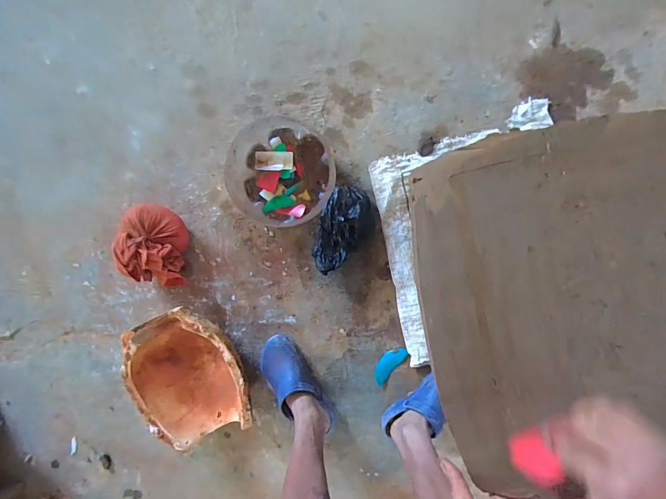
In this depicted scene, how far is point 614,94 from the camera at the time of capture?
0.814 meters

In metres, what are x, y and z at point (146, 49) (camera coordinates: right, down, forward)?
(-0.471, -0.506, 0.918)

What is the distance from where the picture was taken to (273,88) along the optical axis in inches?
35.44

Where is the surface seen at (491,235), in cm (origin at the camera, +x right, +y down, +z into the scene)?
(18.3, -1.6, 41.9)

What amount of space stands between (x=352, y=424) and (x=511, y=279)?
0.729m

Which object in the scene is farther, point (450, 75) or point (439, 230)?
point (450, 75)

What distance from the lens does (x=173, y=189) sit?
93.6 centimetres

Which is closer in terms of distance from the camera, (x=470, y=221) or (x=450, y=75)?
(x=470, y=221)

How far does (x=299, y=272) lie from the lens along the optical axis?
3.080 feet

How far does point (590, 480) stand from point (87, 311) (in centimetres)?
113.9

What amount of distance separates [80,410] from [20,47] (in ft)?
3.379

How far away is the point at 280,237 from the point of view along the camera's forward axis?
3.064 ft

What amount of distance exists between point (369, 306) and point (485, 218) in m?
0.547

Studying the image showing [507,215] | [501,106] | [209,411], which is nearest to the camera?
[507,215]

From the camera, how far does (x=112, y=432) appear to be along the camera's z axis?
1056 millimetres

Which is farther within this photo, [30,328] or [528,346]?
[30,328]

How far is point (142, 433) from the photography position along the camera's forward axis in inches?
41.78

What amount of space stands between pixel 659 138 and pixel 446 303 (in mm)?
288

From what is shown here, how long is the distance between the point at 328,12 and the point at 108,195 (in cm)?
72.4

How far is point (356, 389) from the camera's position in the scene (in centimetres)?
95.3

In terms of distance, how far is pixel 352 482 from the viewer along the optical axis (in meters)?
0.984

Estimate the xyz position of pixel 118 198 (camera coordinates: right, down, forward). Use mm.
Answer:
(-564, -134, 955)

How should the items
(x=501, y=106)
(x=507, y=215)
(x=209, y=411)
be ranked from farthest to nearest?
(x=209, y=411)
(x=501, y=106)
(x=507, y=215)
